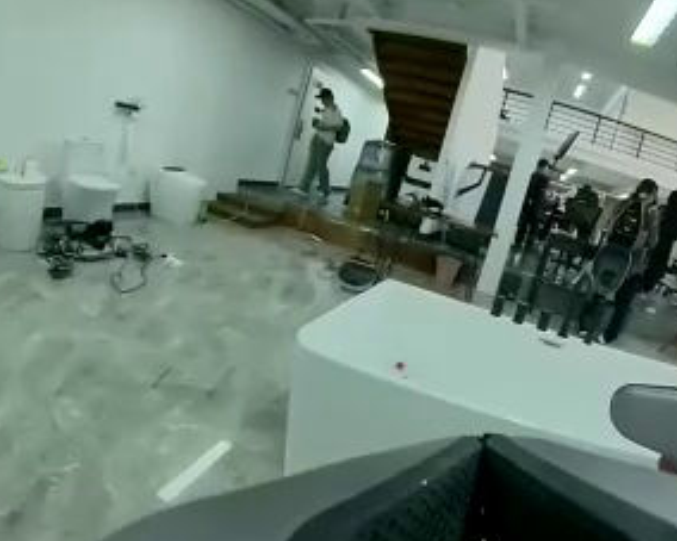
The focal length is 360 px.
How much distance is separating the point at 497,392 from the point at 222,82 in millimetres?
4645

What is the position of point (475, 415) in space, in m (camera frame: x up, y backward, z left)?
(-0.358, -0.794, -0.309)

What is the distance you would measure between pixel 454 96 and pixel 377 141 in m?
1.300

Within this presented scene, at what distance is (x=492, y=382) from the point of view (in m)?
0.910

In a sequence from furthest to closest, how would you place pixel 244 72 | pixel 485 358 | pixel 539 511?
pixel 244 72 → pixel 485 358 → pixel 539 511

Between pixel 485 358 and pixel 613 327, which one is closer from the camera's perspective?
pixel 485 358

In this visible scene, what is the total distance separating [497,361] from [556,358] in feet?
0.903

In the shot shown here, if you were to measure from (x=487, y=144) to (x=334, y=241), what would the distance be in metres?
2.415

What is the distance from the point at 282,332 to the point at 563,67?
385.3cm

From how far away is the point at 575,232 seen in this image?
3298 mm

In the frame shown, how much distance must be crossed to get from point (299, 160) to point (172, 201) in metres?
2.364

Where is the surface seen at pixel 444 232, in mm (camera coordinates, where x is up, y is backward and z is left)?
(455, -4124, -1218)

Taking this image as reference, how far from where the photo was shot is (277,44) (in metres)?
4.696

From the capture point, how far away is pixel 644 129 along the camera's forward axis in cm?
327.0

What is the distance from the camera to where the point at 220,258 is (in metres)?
3.299

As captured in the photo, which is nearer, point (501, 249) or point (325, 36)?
point (501, 249)

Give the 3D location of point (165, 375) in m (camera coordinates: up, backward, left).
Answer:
(-0.458, -1.676, 0.794)

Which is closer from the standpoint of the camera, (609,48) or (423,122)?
(609,48)

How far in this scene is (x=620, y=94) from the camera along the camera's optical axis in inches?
130.95

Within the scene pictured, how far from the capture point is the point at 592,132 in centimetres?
360.8

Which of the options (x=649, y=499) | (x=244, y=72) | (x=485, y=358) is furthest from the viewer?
(x=244, y=72)

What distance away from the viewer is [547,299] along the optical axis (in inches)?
130.04

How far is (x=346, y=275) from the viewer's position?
3273mm
